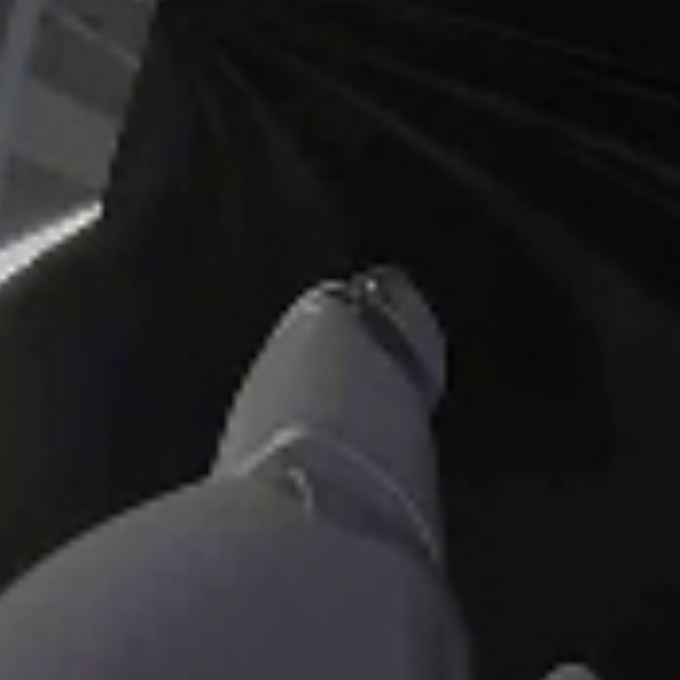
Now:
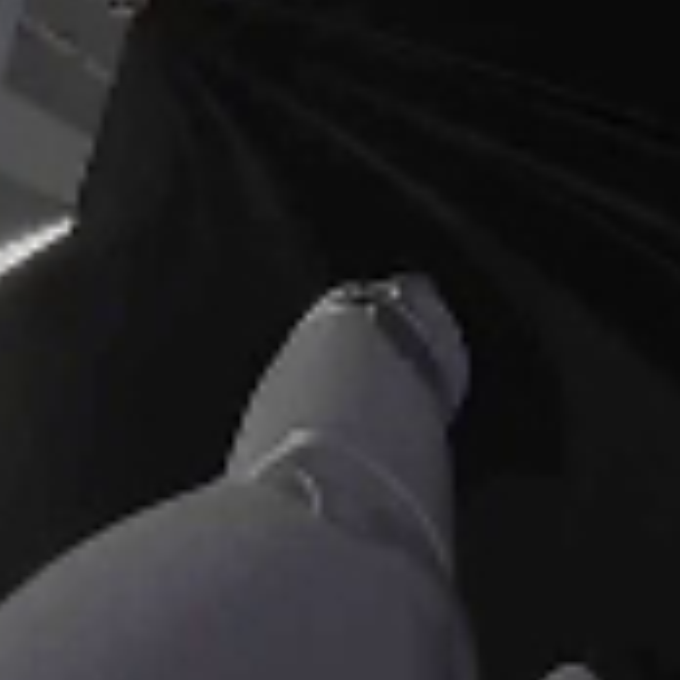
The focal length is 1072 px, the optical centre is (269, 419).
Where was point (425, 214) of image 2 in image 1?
[461, 186]
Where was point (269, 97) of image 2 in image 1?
[296, 75]
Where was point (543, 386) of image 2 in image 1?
[579, 354]
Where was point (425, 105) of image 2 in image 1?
[453, 76]
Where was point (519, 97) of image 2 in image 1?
[547, 64]
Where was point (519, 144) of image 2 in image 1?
[549, 112]
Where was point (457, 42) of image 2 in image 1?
[483, 12]
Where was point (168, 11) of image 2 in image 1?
out of view
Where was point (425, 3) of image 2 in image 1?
out of view
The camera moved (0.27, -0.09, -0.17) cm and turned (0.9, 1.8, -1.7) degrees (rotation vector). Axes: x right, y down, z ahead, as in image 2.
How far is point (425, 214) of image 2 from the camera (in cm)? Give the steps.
Same point in image 1: (461, 186)
Lens distortion: too large to triangulate
Estimated depth ≈ 119.6 cm
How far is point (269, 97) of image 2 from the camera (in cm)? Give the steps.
Same point in image 1: (296, 75)
Lens distortion: too large to triangulate
Estimated depth ≈ 138.5 cm
